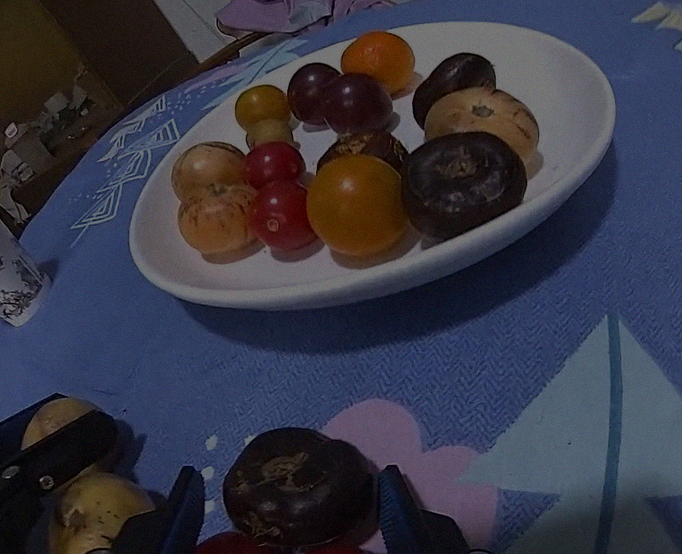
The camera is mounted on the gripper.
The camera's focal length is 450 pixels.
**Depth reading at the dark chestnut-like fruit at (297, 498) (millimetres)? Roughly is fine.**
96

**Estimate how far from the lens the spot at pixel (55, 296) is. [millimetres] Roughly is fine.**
299

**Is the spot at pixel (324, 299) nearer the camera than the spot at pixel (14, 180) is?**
yes

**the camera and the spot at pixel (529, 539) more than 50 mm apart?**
yes

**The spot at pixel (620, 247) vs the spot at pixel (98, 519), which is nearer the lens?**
spot at pixel (98, 519)

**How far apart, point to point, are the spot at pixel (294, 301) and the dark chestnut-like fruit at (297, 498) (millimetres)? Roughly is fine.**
60

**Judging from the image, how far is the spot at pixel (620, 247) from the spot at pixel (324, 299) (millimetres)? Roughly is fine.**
115

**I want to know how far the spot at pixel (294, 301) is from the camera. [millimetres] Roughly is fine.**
135

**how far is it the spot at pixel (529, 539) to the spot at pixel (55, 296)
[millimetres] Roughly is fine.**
348

